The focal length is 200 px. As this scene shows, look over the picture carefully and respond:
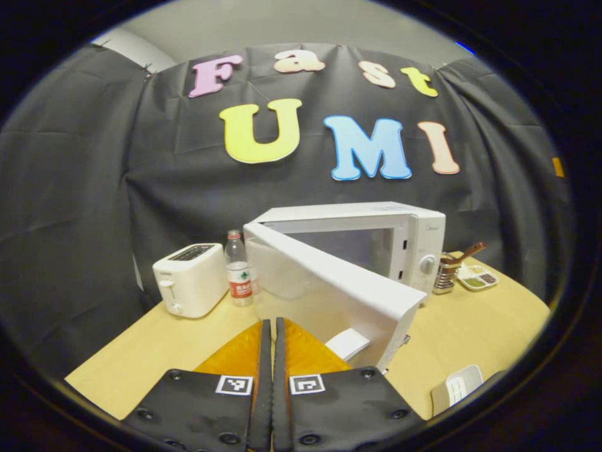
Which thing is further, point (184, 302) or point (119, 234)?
point (119, 234)

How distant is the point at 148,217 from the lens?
0.724 m

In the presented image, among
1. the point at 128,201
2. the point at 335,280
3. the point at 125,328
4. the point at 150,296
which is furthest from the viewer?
the point at 150,296

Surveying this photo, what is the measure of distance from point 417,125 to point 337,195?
0.610 meters

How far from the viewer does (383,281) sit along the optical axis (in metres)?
0.130

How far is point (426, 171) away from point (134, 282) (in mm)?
1463

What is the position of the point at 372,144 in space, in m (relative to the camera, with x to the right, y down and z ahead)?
(0.313, -0.389, 0.752)

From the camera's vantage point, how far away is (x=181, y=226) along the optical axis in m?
0.748

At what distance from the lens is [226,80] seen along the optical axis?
2.263ft

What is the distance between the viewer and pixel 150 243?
0.749 metres

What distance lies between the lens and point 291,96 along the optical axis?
71.7 centimetres

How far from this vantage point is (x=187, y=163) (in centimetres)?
70.2

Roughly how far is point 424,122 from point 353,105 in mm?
393

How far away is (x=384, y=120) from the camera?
0.737 meters

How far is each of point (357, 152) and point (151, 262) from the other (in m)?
1.096

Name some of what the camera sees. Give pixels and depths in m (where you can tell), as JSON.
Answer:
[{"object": "white microwave", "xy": [411, 242], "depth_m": 0.400}, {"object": "water bottle", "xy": [237, 269]}, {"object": "white plate", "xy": [348, 343], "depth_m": 0.110}, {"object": "white toaster", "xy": [190, 280], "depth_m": 0.420}]

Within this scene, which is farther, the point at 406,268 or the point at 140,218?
the point at 140,218

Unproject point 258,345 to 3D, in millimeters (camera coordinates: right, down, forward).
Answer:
(-23, 82, 99)
